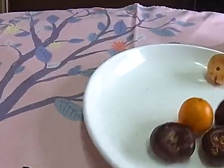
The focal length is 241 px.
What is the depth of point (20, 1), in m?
0.95
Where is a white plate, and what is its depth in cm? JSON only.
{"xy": [132, 88], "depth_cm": 29.3}
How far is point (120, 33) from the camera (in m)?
0.42
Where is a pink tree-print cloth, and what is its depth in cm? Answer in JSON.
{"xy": [2, 96], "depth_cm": 27.5}
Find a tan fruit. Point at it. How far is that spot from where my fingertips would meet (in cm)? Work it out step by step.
Where the fingertips would meet: pixel (135, 165), depth ≈ 13.1 cm
Tan fruit: pixel (221, 74), depth ≈ 31.0 cm
Forward = object depth − fingertip depth = 31.0 − 13.1 = 17.9 cm
Right of the fingertips ≈ 11.7 cm
Down from the fingertips ≈ -7.3 cm
Distance = √(forward² + right² + down²) = √(17.9² + 11.7² + (-7.3)²) = 22.6 cm
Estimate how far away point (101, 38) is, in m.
0.41
